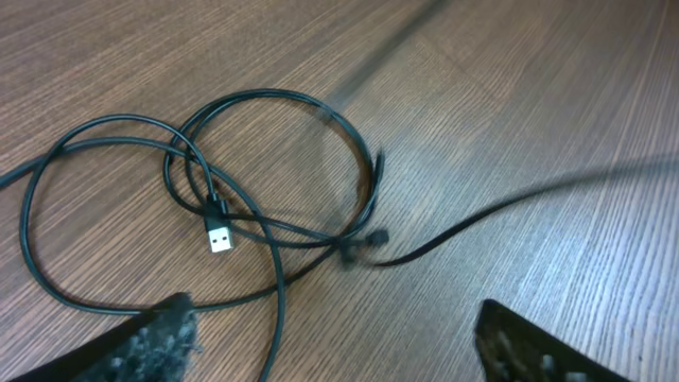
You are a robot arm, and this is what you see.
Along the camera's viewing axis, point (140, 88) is 22.9 cm out.
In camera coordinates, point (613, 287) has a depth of 27.4 cm.
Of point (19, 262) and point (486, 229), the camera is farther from point (486, 229).
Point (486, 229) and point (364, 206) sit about 9.9 cm from each other.
